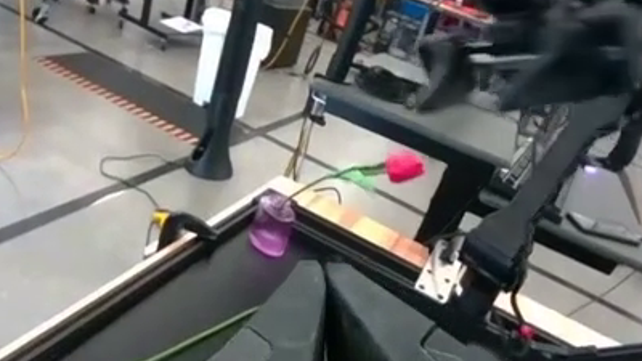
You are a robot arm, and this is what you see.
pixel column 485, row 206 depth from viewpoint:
112.0 cm.
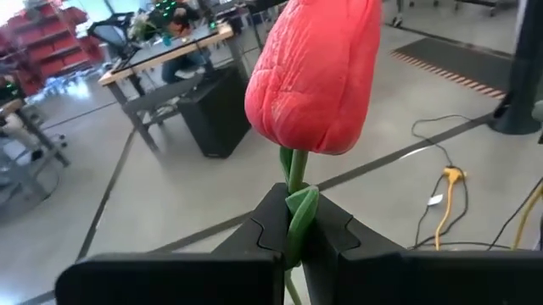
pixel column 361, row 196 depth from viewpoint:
161.4 cm.
